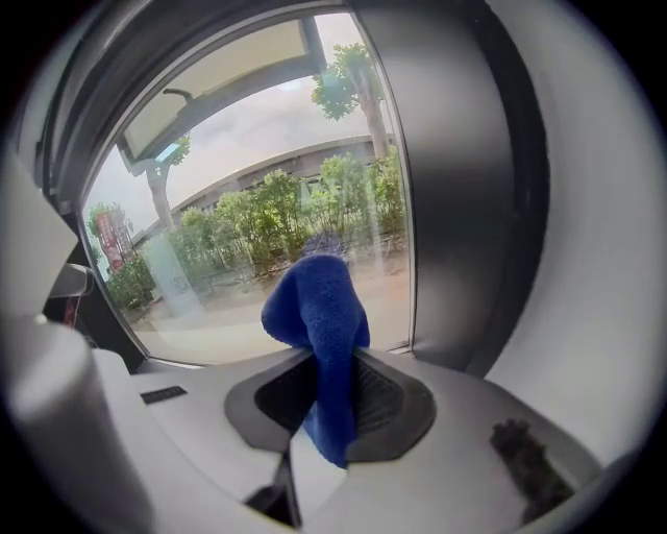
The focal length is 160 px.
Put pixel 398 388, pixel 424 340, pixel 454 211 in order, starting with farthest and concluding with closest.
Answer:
pixel 424 340 > pixel 454 211 > pixel 398 388

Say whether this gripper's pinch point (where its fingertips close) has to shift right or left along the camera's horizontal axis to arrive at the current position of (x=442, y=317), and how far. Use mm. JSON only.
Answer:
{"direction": "right", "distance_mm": 125}

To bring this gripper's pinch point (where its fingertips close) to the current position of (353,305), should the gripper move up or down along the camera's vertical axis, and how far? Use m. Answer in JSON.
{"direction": "up", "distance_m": 0.029}

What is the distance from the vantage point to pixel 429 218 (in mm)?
132

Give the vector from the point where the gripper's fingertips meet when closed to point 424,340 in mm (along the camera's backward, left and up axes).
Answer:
(-88, -135, -51)

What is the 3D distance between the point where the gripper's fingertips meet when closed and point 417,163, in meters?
0.17

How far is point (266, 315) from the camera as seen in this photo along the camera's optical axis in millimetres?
113

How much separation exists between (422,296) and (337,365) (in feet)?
0.48

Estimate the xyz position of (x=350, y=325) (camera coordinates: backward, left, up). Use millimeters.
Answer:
(-93, -10, -36)

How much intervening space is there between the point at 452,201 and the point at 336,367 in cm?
14.3

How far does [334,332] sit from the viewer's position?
88 millimetres

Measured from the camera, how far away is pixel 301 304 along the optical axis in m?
0.10

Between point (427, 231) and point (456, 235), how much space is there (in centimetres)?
3.6

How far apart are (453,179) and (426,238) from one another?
2.56 inches

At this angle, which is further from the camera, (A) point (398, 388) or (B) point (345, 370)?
(B) point (345, 370)

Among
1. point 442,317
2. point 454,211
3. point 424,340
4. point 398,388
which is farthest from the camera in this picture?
point 424,340

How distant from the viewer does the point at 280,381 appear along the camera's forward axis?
0.06 meters

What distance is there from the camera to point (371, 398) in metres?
0.07

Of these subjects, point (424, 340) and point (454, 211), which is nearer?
point (454, 211)

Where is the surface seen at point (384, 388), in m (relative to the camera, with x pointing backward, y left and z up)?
(-0.063, -0.024, -0.058)

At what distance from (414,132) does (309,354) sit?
192 mm

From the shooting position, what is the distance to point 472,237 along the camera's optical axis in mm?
93

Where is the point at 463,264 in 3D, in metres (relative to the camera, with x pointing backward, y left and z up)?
(-0.108, -0.105, 0.002)

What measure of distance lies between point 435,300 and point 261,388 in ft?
0.58

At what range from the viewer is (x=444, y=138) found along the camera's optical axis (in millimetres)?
82

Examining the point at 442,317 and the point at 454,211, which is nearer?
the point at 454,211

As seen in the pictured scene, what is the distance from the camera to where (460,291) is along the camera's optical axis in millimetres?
117
